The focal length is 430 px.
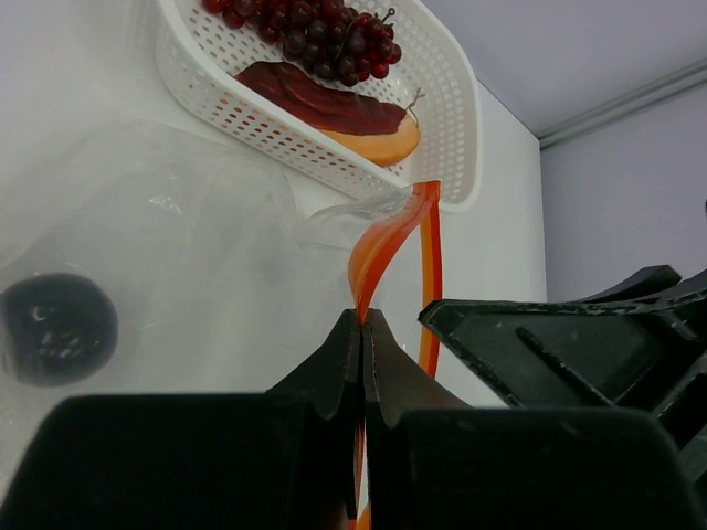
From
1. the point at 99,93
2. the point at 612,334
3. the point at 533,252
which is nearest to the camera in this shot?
the point at 612,334

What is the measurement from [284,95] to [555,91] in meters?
0.565

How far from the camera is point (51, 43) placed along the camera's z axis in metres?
0.296

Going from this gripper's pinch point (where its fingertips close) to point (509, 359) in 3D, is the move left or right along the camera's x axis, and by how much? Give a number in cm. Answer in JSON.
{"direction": "right", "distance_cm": 5.7}

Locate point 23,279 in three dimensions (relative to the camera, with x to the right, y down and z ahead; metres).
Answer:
(-0.203, 0.009, 0.258)

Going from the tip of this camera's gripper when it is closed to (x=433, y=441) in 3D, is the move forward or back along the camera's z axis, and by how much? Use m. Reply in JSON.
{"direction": "back", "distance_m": 0.117}

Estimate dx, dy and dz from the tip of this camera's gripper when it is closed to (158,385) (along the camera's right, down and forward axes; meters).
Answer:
(-0.140, 0.064, 0.148)

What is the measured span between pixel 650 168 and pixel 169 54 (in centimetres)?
72.1

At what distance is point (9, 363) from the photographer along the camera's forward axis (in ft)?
0.809

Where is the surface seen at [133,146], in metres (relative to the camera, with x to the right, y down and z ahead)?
(-0.169, -0.089, 0.319)

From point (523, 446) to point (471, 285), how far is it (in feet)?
1.828

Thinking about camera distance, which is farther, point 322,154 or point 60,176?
point 322,154

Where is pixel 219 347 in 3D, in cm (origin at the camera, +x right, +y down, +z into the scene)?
(-10.8, 6.3, 33.1)

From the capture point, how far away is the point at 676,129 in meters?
0.682

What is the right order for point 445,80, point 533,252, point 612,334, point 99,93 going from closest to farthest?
point 612,334 → point 99,93 → point 445,80 → point 533,252

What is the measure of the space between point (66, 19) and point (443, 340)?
0.346 m

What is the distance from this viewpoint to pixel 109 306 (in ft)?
0.939

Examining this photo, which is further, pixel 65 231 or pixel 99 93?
pixel 99 93

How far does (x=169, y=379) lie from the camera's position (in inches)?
11.91

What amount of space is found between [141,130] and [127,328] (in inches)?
5.88

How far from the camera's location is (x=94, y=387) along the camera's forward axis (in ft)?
0.893

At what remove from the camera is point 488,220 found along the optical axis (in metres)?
0.639

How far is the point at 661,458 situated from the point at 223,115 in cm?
35.5

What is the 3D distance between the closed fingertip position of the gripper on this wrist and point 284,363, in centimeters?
23.4

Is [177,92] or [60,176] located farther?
[177,92]

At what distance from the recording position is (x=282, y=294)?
37.8cm

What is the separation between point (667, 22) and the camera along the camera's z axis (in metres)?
0.610
